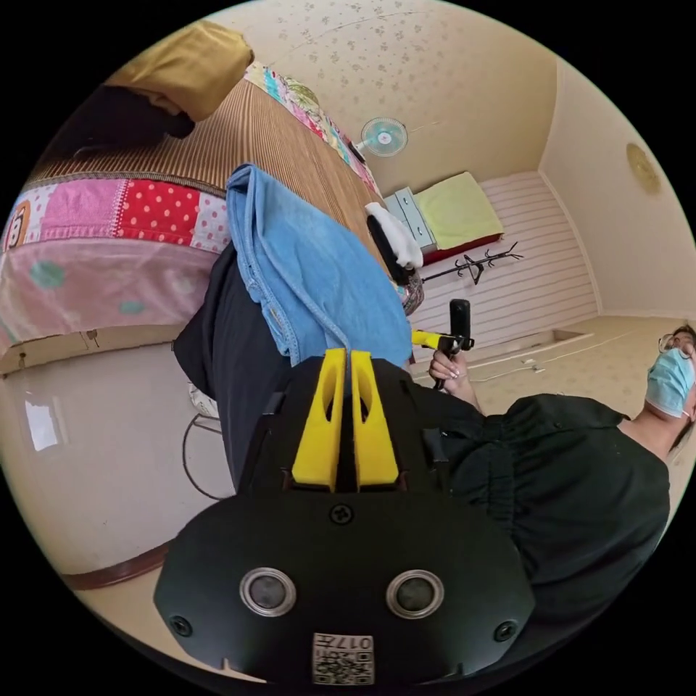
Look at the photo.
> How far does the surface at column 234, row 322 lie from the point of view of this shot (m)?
around 0.213 m
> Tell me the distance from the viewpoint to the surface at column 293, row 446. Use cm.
around 6.9 cm
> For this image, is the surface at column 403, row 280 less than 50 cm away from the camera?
no
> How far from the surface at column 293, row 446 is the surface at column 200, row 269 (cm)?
around 33.4 cm
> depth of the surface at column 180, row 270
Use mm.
around 226 mm
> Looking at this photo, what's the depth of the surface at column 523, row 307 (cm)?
around 189.7 cm
